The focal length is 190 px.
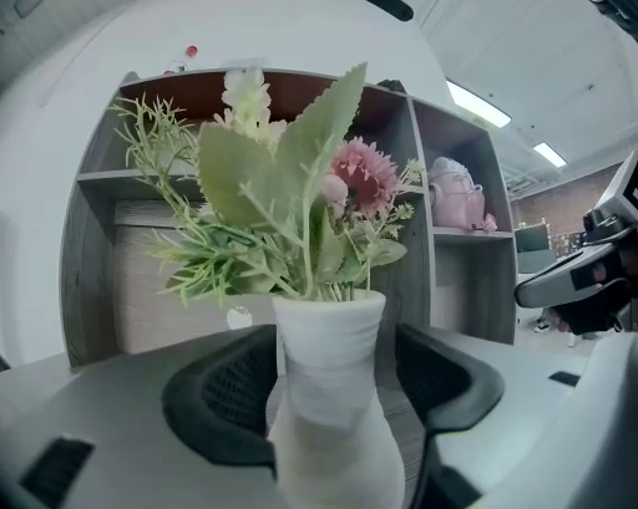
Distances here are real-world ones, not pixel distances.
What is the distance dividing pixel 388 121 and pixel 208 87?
1.228ft

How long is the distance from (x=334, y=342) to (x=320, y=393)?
0.101 feet

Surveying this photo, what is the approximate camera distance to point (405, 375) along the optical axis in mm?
75

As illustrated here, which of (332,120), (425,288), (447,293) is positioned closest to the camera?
(332,120)

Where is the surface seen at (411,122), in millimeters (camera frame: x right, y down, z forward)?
(170, -248, 276)

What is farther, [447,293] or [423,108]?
[447,293]

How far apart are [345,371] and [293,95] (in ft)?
1.373

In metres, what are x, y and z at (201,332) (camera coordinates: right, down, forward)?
(-0.219, 0.147, 0.317)

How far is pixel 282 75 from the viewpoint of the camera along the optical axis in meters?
0.244

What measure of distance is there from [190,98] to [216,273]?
1.417ft

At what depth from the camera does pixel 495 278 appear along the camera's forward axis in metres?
0.332

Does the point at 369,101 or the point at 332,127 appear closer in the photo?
the point at 332,127

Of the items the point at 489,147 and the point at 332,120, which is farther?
the point at 489,147

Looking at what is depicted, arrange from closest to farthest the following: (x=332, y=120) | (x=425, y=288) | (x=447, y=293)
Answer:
(x=332, y=120)
(x=425, y=288)
(x=447, y=293)

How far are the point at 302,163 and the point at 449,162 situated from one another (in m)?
0.392

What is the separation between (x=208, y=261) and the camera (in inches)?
3.39

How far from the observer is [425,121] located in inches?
12.28

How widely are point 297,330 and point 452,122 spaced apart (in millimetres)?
494

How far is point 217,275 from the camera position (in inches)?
3.40

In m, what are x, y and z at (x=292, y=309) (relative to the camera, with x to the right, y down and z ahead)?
(-0.011, 0.022, 0.076)

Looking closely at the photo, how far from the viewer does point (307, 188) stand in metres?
0.070

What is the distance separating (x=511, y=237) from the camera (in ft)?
0.904

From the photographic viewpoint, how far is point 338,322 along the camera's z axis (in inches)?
2.80
